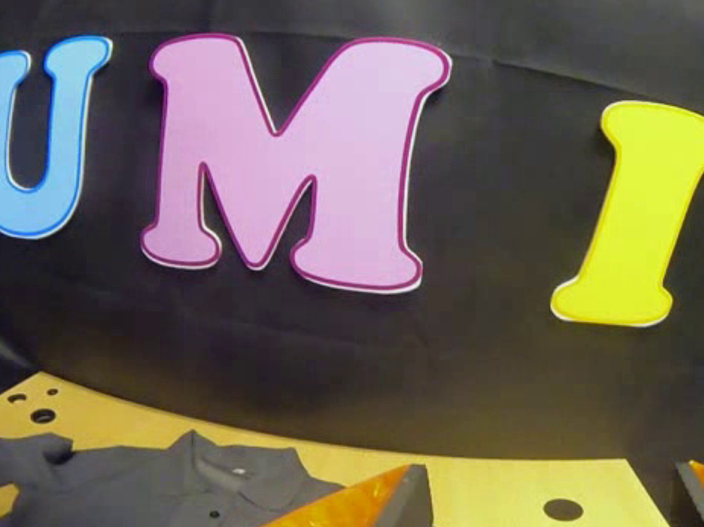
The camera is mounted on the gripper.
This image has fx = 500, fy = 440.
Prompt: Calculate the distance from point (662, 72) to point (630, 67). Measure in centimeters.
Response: They're about 3.9 centimeters apart.

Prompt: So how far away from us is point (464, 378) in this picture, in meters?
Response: It's about 0.579 meters away.

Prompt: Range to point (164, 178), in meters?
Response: Close to 0.559 meters.

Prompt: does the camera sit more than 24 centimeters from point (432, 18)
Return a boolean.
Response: True

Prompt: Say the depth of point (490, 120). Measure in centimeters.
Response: 47.1 centimeters.

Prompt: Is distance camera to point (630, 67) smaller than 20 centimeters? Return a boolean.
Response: False

